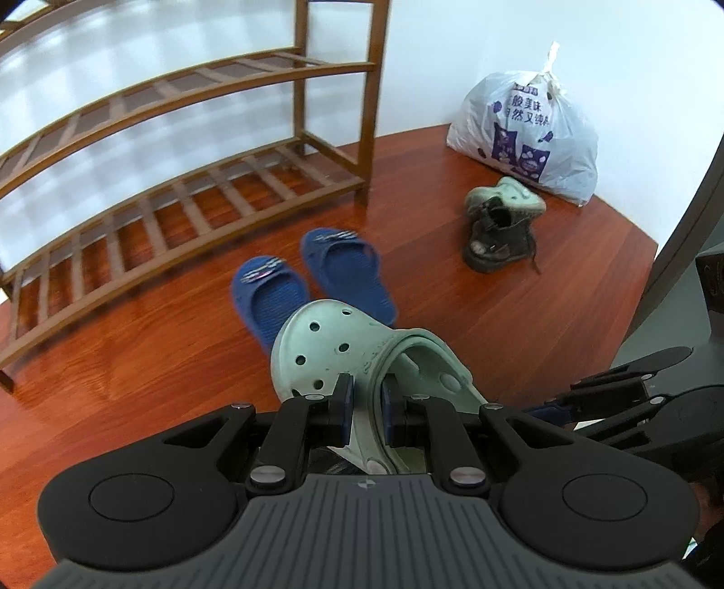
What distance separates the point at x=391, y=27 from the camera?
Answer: 0.581 m, roughly.
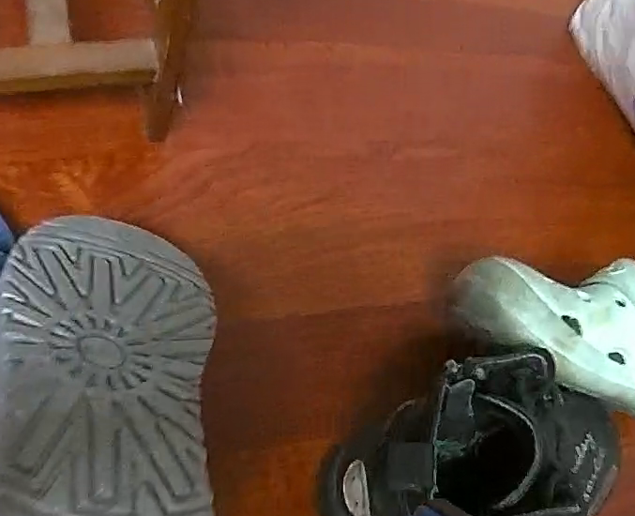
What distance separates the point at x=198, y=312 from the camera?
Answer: 0.272 m, roughly.
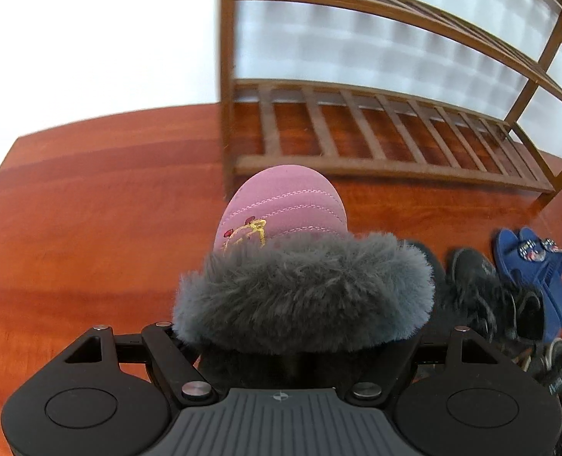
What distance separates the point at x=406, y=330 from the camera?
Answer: 0.083 m, roughly.
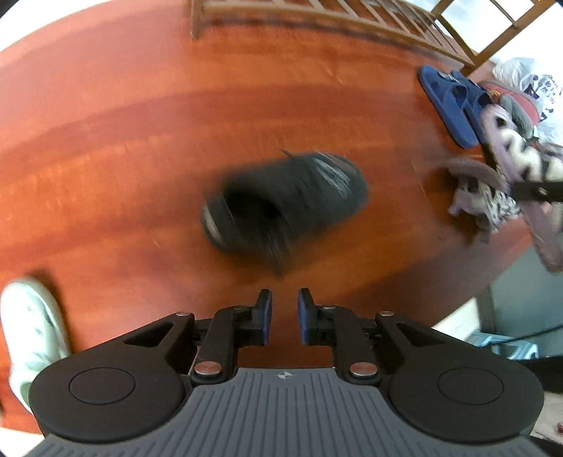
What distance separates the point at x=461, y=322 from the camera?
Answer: 1.273 m, roughly.
